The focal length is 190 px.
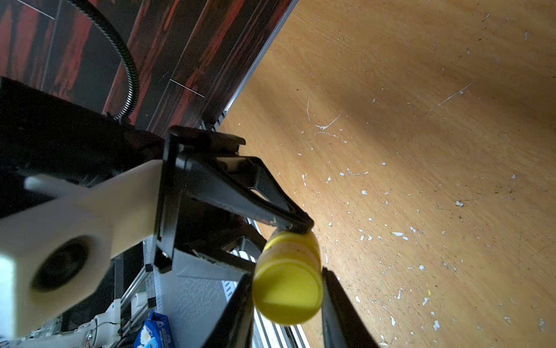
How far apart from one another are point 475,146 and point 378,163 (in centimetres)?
11.4

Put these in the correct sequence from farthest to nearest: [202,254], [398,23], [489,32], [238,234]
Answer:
1. [398,23]
2. [489,32]
3. [238,234]
4. [202,254]

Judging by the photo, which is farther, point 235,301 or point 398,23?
point 398,23

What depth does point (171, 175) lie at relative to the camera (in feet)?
0.429

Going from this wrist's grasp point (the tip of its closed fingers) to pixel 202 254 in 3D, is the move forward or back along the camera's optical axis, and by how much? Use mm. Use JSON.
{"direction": "forward", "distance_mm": 31}

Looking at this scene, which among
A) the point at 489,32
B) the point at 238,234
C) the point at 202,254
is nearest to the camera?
the point at 202,254

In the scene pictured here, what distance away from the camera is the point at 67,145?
0.412 feet

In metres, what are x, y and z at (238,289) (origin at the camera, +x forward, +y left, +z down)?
(0.084, 0.018, 0.047)

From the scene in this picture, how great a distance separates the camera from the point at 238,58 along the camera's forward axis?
0.638 meters

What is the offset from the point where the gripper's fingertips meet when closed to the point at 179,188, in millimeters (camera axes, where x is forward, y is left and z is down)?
(29, 66, -41)

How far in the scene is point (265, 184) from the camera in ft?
0.474

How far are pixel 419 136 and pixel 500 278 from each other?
0.585 ft

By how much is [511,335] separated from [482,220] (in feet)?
0.357

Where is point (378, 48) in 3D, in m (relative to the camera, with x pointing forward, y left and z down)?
(0.346, -0.173, -0.205)

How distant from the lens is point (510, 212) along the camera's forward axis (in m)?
0.217

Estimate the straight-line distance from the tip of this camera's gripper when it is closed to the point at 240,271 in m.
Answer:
0.038

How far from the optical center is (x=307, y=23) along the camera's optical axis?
0.469 metres

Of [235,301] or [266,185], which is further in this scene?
[266,185]

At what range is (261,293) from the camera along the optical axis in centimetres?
8.2

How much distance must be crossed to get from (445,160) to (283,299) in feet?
0.954

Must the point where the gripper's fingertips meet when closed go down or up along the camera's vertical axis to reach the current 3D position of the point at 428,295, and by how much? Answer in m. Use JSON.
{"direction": "down", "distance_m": 0.097}

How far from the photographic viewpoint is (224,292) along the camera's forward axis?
48.5 cm

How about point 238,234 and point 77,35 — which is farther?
point 77,35

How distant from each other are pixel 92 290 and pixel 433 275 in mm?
332

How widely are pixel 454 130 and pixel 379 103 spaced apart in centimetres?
11.0

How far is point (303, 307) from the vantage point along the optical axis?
0.264ft

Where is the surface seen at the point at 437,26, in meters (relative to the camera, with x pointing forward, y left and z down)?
(0.293, -0.236, -0.205)
